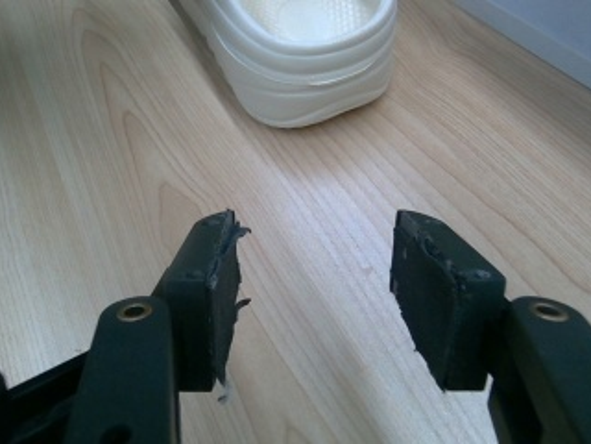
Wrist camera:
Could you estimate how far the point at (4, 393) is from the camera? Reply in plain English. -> About 56 mm from the camera.
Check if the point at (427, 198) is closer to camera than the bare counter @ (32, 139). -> Yes
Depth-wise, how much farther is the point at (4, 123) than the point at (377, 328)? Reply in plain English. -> Depth difference is 72 mm.
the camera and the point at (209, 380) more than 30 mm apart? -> Yes
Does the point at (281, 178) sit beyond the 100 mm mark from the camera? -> Yes
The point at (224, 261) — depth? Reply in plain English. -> Somewhere near 80 mm.
